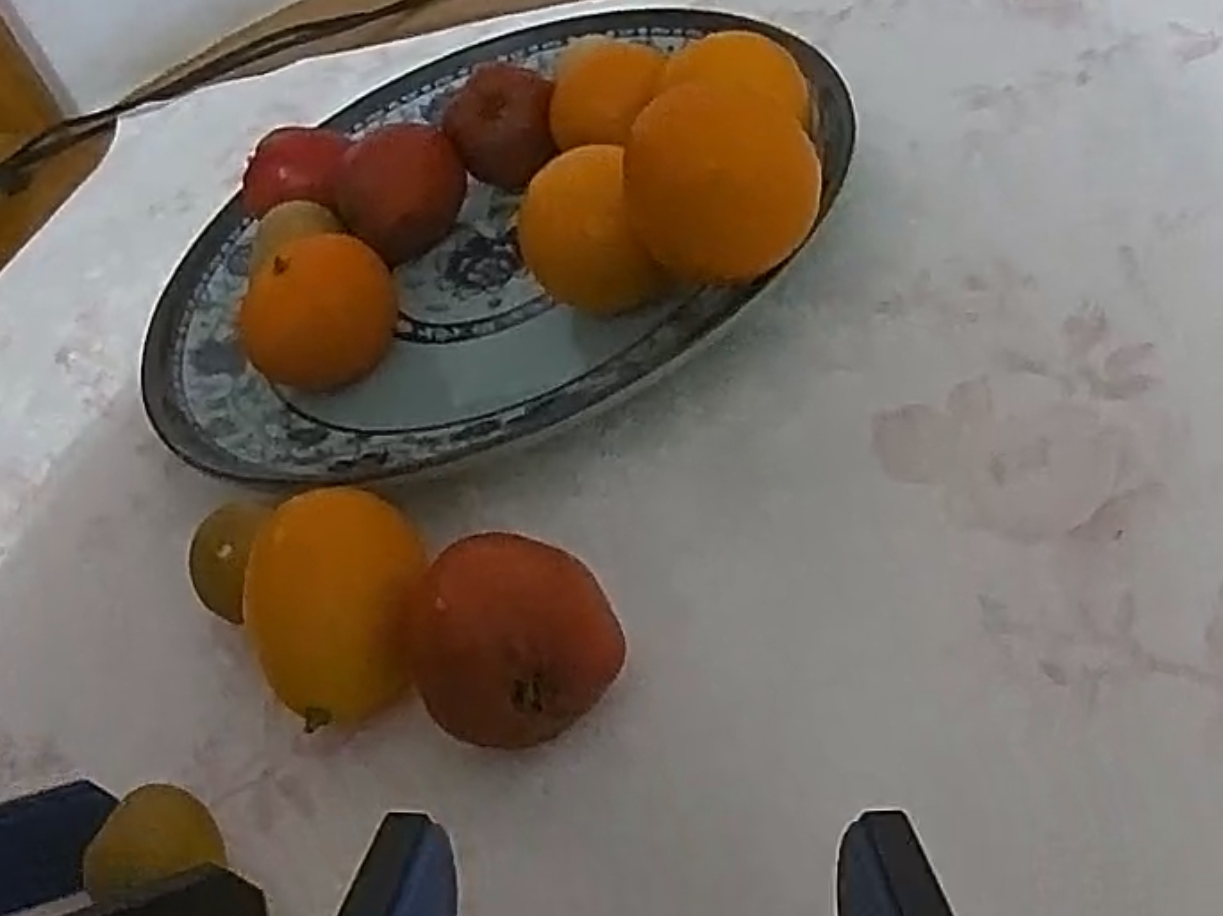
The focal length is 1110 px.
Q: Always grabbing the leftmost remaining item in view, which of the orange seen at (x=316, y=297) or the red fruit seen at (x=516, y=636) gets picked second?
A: the red fruit
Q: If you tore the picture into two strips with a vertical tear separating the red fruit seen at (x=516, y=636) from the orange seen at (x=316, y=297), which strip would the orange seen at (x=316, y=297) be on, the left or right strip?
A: left
